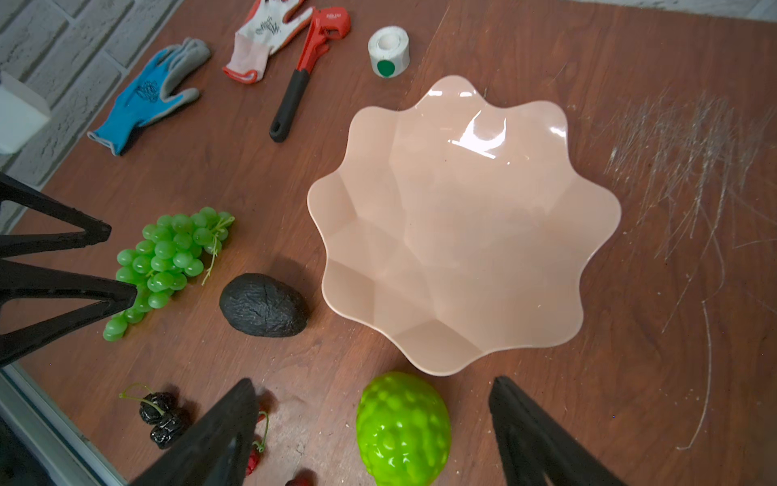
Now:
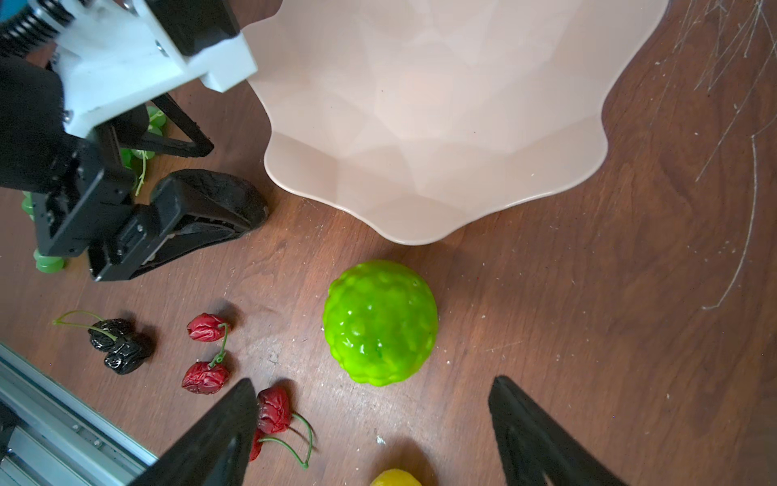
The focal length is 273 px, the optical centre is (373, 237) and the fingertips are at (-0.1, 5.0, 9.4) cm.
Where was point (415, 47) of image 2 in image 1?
[435, 192]
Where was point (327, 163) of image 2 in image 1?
[366, 285]
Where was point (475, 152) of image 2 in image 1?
[483, 288]
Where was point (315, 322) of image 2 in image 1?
[341, 418]
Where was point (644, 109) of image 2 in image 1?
[616, 267]
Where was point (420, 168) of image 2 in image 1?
[439, 294]
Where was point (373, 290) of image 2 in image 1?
[402, 408]
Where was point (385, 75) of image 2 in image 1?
[413, 213]
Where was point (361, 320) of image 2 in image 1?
[392, 435]
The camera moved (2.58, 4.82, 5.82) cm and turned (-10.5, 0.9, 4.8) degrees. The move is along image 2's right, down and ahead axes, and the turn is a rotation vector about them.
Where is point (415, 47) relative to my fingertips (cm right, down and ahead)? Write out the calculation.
In image 1: (435, 192)
Lens distortion: small, but non-square pixels can throw off triangulation
Depth by eye ≈ 23.1 cm
Right of the camera ≈ 3.6 cm
Down from the camera ≈ -15.1 cm
Offset = (right, down, depth) - fingertips = (3.6, -15.1, 23.1) - (-0.1, 5.0, 9.4) = (3.7, -20.1, 13.7) cm
Between the fingers? no
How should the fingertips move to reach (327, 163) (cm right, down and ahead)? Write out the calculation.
In image 1: (366, 285)
Lens distortion: small, but non-square pixels can throw off triangulation
Depth by eye ≈ 20.7 cm
Right of the camera ≈ -3.5 cm
Down from the camera ≈ -5.3 cm
Offset = (right, down, depth) - fingertips = (-3.5, -5.3, 20.7) - (-0.1, 5.0, 9.4) = (-3.4, -10.3, 11.3) cm
Between the fingers? no
